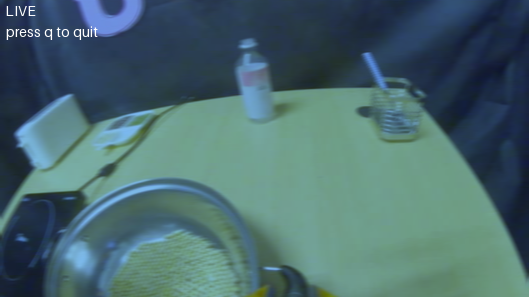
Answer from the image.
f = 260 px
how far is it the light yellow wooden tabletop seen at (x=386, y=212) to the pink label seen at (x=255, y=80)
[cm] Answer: 36.4 cm
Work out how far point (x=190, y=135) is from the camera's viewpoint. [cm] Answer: 55.3 cm
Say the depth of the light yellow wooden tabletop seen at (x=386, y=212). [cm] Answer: 29.1 cm
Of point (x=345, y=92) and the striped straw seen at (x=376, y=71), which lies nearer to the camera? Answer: The striped straw seen at (x=376, y=71)
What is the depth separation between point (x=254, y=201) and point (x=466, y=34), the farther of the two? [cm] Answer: 10.4 cm
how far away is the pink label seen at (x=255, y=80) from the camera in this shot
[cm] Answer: 48.7 cm
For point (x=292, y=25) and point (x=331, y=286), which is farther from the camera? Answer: Point (x=292, y=25)
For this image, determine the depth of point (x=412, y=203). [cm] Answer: 29.5 cm
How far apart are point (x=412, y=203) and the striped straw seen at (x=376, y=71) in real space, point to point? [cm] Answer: 29.2 cm
